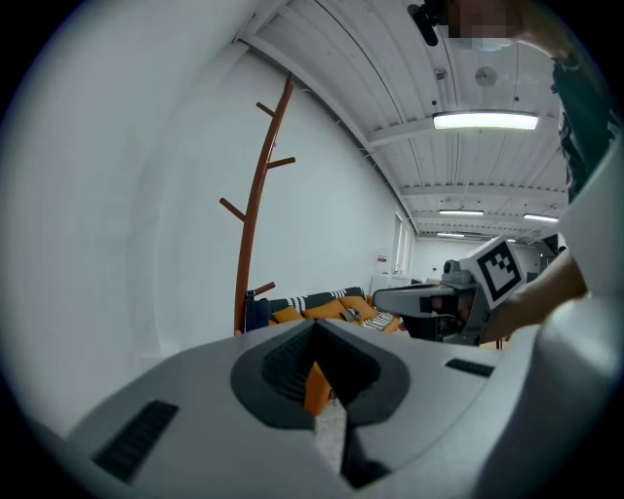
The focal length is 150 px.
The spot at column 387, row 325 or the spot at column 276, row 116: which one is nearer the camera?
spot at column 276, row 116

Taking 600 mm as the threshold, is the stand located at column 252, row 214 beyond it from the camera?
No

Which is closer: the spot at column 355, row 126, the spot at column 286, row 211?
spot at column 286, row 211

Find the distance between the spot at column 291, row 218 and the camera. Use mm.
1114

